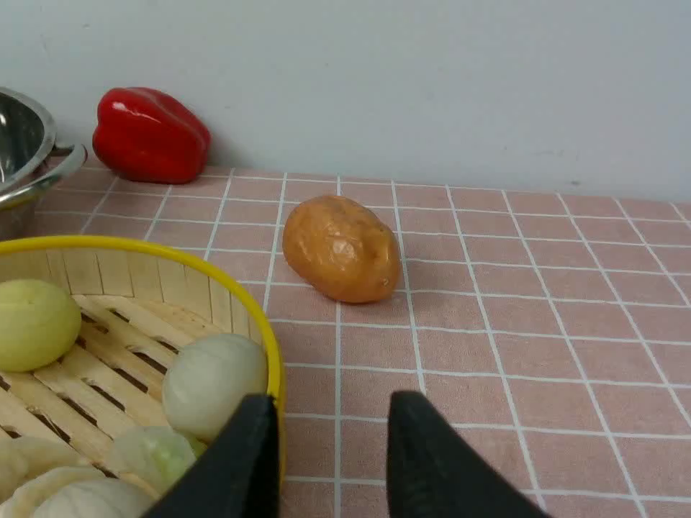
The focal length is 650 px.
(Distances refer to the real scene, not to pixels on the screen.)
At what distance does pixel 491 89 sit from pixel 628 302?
0.685ft

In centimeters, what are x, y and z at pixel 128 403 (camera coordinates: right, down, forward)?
(-10.7, 7.1, 31.6)

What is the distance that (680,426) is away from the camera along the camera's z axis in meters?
0.358

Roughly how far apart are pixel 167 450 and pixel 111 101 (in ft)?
1.144

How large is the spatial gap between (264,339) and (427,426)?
206 mm

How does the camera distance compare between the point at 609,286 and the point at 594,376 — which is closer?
the point at 594,376

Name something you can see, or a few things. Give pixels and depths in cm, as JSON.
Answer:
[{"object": "steamer", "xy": [112, 359], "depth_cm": 34.3}]

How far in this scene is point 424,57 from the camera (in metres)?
0.540

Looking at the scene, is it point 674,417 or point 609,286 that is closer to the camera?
point 674,417

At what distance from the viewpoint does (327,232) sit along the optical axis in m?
0.401

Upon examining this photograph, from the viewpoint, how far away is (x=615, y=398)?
14.69 inches

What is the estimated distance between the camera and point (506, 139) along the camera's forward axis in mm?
576

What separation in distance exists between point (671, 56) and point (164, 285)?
0.429m

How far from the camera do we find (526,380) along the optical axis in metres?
0.379

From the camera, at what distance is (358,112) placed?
0.568m

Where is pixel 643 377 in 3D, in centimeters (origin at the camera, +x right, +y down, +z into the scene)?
(17.4, 6.9, 39.1)

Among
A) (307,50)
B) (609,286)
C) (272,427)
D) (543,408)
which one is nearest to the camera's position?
(272,427)

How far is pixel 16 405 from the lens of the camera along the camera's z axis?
307 millimetres
